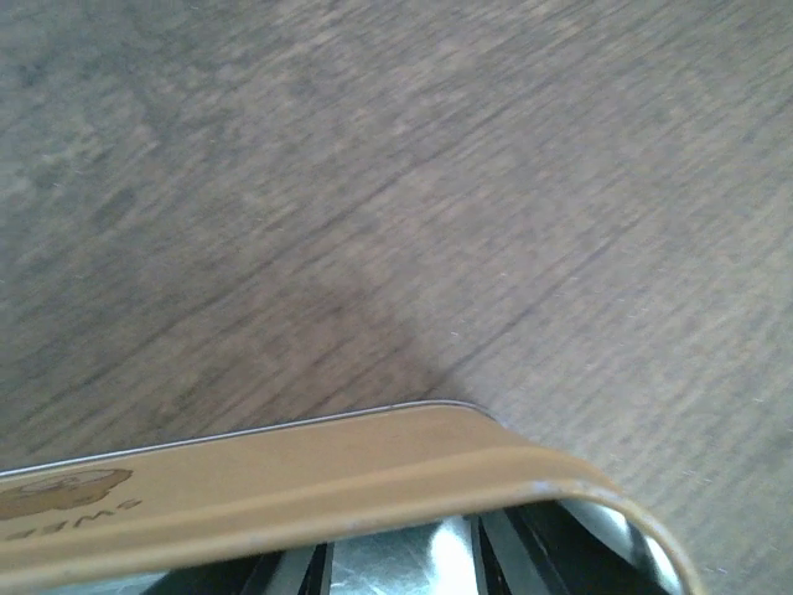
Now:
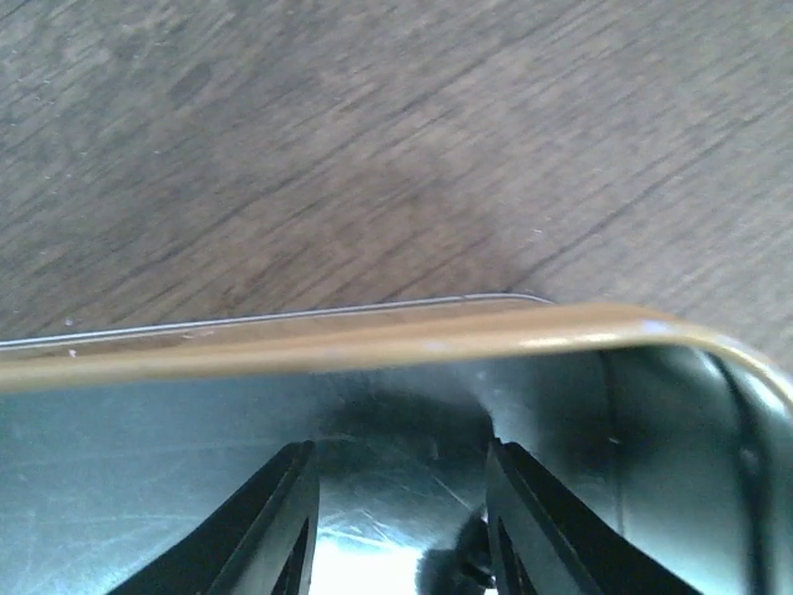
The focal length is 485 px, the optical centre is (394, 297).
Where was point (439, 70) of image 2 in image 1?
[355, 190]
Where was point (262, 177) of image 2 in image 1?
[188, 297]
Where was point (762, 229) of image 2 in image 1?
[648, 319]
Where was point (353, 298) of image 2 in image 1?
[283, 408]
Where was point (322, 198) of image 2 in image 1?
[249, 314]
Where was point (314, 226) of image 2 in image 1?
[241, 341]
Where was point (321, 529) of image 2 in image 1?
out of view
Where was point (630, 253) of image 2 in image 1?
[538, 348]
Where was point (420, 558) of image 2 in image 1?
out of view
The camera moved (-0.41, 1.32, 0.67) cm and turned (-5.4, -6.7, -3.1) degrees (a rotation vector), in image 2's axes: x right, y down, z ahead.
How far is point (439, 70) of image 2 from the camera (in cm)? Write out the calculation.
Same point in image 1: (355, 190)
Lens distortion: small
With the camera's turn undone = (355, 190) rotated by (5.4, 6.7, 3.1) degrees = (419, 141)
Disparity in y = 141 − 70 = 71 px
Pixels from centre = 141 − 297 = -156 px
Depth = (focal length × move down − pixels from centre × move ahead) ÷ disparity = (485 × 1.32 − (-156) × 0.67) ÷ 71 = (640.2 − (-104.52)) ÷ 71 = 744.72 ÷ 71 = 10.5 cm
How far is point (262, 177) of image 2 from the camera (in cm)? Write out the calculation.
Same point in image 1: (188, 297)
Lens distortion: small
With the camera's turn undone = (188, 297) rotated by (5.4, 6.7, 3.1) degrees = (253, 243)
Disparity in y = 243 − 177 = 66 px
Pixels from centre = 243 − 297 = -54 px
Depth = (focal length × move down − pixels from centre × move ahead) ÷ disparity = (485 × 1.32 − (-54) × 0.67) ÷ 66 = (640.2 − (-36.18)) ÷ 66 = 676.38 ÷ 66 = 10.2 cm
